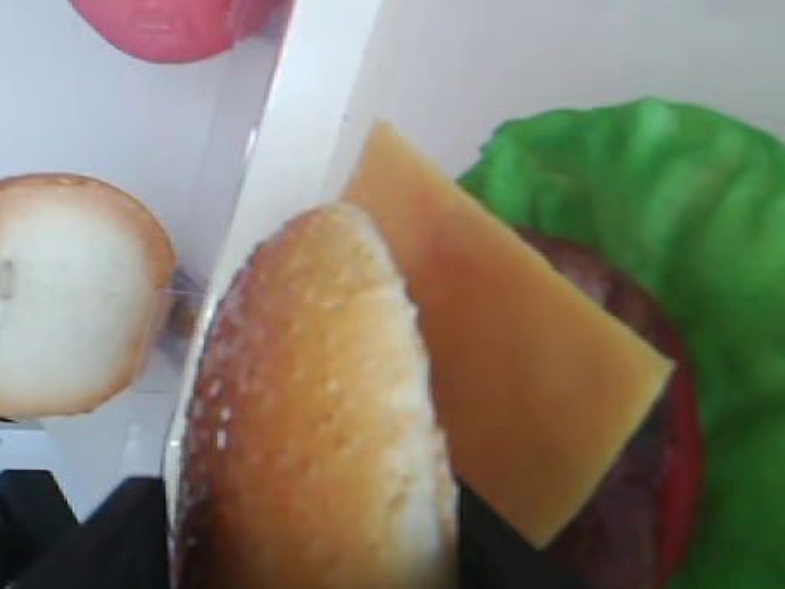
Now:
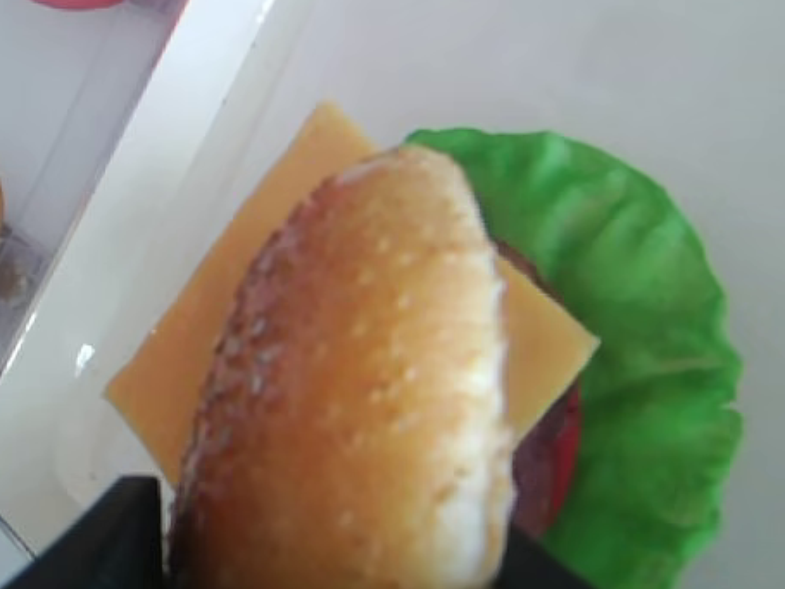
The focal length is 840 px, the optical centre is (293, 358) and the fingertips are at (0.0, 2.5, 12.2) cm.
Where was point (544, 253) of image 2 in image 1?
[653, 243]
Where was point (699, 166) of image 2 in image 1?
out of view
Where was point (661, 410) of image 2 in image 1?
out of view
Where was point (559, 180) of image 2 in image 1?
[662, 154]
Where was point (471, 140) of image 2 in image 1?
[564, 123]
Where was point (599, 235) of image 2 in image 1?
[713, 215]
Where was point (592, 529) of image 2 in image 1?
[730, 578]
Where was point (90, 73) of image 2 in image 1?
[219, 113]
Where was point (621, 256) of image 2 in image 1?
[742, 239]
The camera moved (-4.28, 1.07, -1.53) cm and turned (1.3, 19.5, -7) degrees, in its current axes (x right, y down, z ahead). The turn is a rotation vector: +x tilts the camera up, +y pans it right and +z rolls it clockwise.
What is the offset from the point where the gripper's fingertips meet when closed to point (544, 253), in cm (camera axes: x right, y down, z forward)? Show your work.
In image 1: (653, 243)
Lens distortion: small
Without the rotation = (653, 243) rotated by (-1.3, -19.5, 7) degrees = (356, 295)
Shift in x = 356 - 544 = -188 px
Pixels from centre = 356 - 293 = 63 px
Depth = (focal length · move right - pixels from centre · move ahead) / shift = (840 · (-4.28) - 63 · (-1.53)) / (-188) = (-3595.2 - (-96.39)) / (-188) = -3498.81 / (-188) = 18.6 cm
Right of the camera = (x - centre x) · depth / focal length = (544 - 293) · 18.6 / 840 = 5.6 cm
Down from the camera = (y - centre y) · depth / focal length = (253 - 358) · 18.6 / 840 = -2.3 cm
Offset = (right, down, depth) - fingertips = (5.6, -2.3, 18.6) - (0.0, 2.5, 12.2) = (5.6, -4.8, 6.4) cm
Between the fingers? no
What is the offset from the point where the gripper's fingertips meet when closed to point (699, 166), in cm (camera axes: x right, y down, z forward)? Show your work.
In image 1: out of view, so can't triangulate
Depth ≈ 19.0 cm
Right of the camera = (x - centre x) · depth / focal length = (699 - 293) · 19.0 / 840 = 9.2 cm
Down from the camera = (y - centre y) · depth / focal length = (166 - 358) · 19.0 / 840 = -4.3 cm
Offset = (right, down, depth) - fingertips = (9.2, -4.3, 19.0) - (0.0, 2.5, 12.2) = (9.2, -6.8, 6.8) cm
Between the fingers? no
